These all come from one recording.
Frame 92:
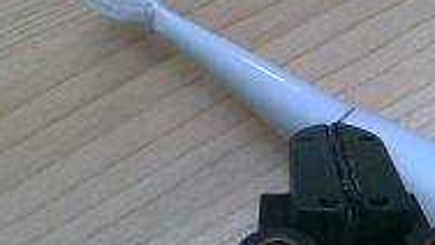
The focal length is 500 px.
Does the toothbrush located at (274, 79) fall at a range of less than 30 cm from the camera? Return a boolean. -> True
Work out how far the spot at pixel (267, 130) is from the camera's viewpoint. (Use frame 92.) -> Estimated at 12.9 cm.
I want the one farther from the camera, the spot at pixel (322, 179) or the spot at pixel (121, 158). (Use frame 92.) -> Farther: the spot at pixel (121, 158)
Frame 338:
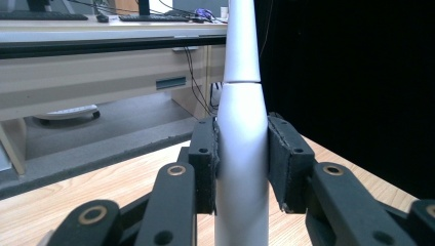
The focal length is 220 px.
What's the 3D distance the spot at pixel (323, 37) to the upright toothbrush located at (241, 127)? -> I'd say 74.9 cm.
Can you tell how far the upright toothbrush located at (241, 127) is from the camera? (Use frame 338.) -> Estimated at 9.2 cm.
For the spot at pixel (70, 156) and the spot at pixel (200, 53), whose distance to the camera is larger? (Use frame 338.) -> Farther: the spot at pixel (200, 53)
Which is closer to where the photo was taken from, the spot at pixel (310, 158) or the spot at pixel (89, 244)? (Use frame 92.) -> The spot at pixel (310, 158) is the nearer one.
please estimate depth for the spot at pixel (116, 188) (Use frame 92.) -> Roughly 12.7 cm from the viewpoint.
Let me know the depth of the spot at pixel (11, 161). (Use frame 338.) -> It's about 113.9 cm away.
